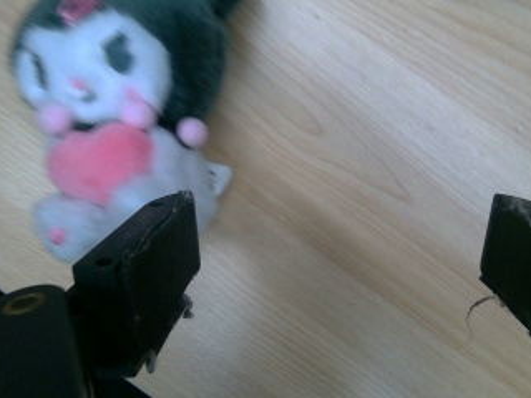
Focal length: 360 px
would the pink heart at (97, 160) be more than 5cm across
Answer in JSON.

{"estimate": false}

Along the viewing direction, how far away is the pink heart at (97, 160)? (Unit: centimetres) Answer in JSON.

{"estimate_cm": 10.7}

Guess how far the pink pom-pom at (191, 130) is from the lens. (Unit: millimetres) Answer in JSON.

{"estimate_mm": 124}

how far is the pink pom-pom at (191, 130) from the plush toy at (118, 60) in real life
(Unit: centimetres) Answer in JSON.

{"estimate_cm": 3.0}

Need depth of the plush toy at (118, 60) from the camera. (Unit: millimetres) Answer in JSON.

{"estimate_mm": 110}

